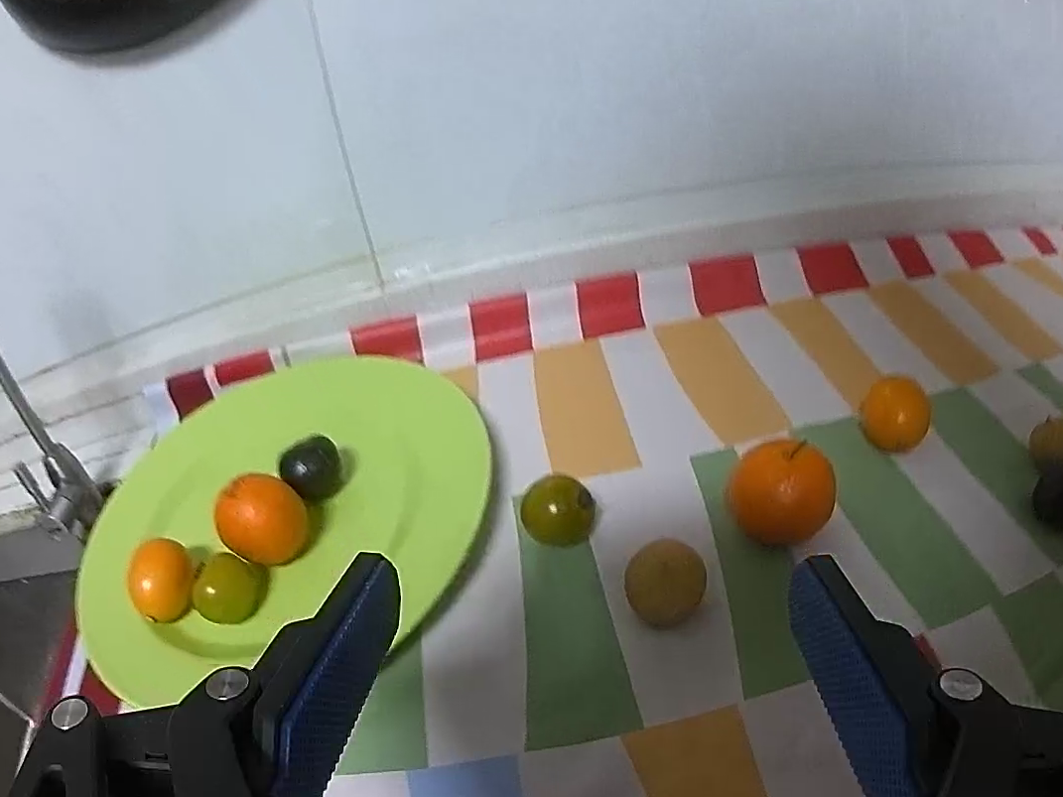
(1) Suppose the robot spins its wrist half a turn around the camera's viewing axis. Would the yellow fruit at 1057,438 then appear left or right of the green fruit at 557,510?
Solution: left
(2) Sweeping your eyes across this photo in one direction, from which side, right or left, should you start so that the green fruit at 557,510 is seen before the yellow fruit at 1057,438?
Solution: left
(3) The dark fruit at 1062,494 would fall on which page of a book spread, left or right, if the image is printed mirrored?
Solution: left
